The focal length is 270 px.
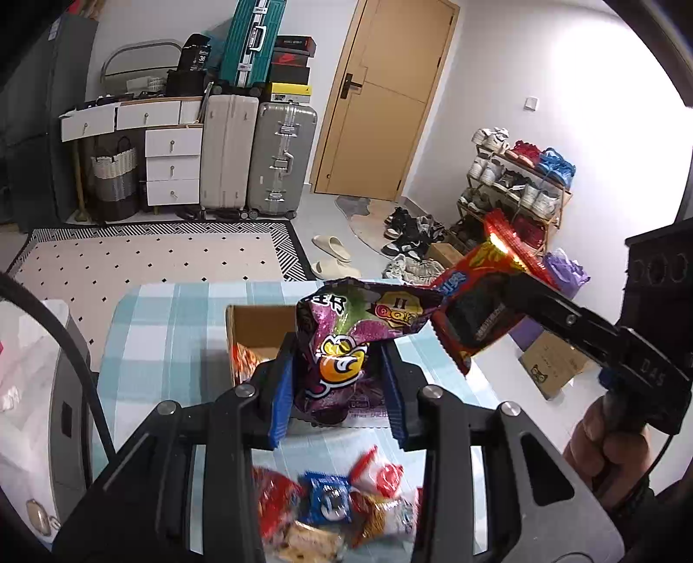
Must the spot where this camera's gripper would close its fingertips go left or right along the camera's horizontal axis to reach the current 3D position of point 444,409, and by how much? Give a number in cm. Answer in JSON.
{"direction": "right", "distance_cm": 3.0}

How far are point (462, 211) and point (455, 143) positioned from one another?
744 mm

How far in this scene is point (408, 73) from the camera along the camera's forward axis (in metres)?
2.009

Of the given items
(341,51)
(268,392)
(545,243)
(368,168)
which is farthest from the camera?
(368,168)

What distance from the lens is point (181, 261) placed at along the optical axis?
4.282ft

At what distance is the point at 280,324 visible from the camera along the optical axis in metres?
0.443

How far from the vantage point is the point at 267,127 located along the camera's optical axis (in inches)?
57.77

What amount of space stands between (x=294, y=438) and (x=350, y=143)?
2.444 meters

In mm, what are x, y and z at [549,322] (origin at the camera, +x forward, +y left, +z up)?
(108, -112, -27)

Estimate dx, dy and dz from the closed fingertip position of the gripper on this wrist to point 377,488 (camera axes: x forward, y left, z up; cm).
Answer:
(16.3, -5.5, -28.1)

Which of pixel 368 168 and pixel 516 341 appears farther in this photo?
pixel 368 168

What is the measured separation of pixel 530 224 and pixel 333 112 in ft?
6.008

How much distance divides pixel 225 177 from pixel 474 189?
73.43 inches

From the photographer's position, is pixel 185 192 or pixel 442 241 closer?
pixel 185 192

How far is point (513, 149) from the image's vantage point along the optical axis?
145.6cm

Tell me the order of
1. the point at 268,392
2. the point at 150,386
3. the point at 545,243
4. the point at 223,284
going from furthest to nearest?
the point at 545,243
the point at 223,284
the point at 150,386
the point at 268,392

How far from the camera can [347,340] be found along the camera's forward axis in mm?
106

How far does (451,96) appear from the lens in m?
2.140

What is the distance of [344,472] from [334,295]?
381 millimetres

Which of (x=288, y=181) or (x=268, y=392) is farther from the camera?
(x=288, y=181)

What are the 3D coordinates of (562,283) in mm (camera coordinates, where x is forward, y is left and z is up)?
(1210, -1357, -63)

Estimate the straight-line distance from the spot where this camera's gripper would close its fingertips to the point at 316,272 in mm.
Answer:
1417

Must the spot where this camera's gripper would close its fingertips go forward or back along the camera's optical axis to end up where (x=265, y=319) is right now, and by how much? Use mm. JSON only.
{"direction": "forward", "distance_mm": 299}

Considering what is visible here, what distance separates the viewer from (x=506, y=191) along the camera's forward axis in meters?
1.515

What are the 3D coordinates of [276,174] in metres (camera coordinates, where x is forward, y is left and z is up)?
(1.681, 0.428, 0.662)

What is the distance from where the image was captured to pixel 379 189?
9.001 ft

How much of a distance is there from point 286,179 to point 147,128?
3.432ft
